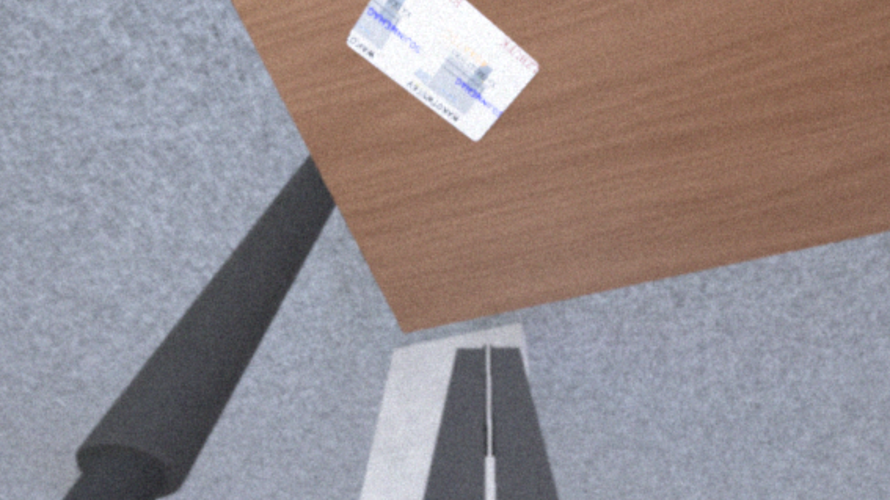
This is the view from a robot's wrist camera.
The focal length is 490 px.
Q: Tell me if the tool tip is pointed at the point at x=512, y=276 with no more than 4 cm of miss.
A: no
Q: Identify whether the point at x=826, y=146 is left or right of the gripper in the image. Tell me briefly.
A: Horizontally, the point at x=826, y=146 is offset from the gripper to the right.
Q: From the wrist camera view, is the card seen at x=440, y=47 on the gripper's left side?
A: yes
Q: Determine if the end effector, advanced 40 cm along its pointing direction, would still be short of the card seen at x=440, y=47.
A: no
